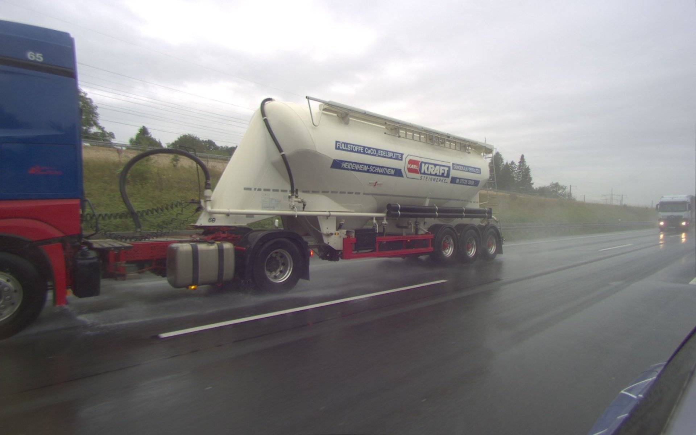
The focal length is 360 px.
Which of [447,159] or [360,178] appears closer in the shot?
[360,178]

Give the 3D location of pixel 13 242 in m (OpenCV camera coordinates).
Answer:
(-3.91, 0.34, 4.26)

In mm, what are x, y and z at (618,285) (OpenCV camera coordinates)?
(5799, 1462, 7593)

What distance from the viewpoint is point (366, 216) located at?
341 inches

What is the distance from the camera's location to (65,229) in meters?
4.55

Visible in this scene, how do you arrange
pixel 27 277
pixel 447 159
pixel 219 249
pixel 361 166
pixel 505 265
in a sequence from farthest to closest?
1. pixel 447 159
2. pixel 505 265
3. pixel 361 166
4. pixel 219 249
5. pixel 27 277

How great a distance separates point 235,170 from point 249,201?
0.63 meters

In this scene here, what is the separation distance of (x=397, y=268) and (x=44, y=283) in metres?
6.80

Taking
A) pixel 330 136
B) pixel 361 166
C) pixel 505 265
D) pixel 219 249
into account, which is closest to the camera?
pixel 219 249

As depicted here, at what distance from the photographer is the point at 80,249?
5157 mm

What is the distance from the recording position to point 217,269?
19.4 ft

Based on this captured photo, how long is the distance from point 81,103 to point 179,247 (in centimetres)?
254

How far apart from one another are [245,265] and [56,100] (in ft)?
11.1

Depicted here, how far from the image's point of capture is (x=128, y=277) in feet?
16.4

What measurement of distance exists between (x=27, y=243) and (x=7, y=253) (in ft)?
1.39

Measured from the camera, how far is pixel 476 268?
30.6 feet

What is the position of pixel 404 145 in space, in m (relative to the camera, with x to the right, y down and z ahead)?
(1.54, -1.64, 9.06)

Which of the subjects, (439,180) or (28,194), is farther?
(439,180)

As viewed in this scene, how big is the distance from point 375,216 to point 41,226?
634cm

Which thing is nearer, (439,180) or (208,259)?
(208,259)

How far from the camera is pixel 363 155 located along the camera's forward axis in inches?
314

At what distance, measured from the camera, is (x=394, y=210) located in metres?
9.41

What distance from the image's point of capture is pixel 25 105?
4.26 m
